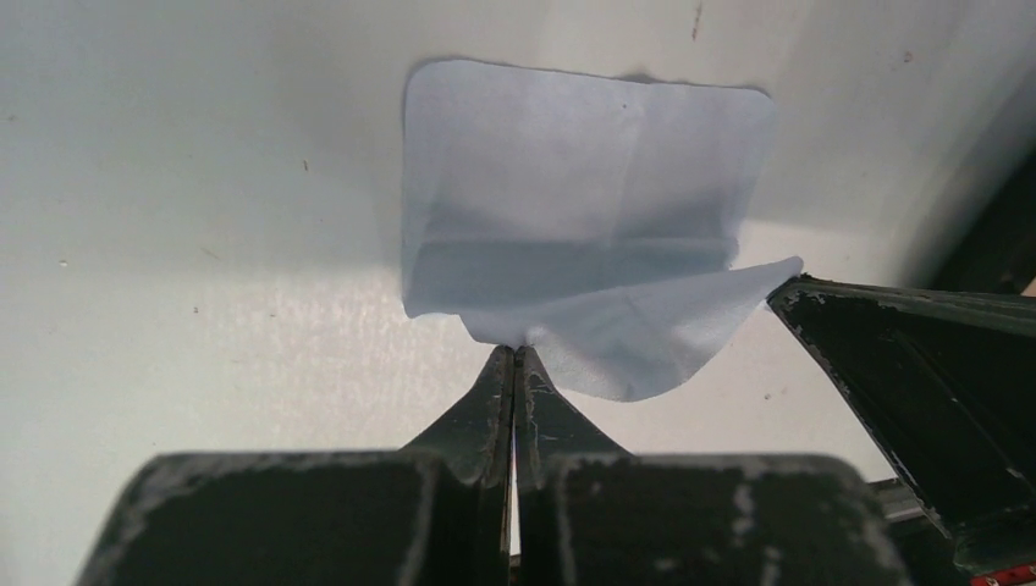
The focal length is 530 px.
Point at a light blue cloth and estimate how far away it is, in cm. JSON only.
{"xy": [580, 176], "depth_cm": 17.5}
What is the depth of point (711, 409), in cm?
26.0
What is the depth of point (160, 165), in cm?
13.0
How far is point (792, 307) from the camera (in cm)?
17.1
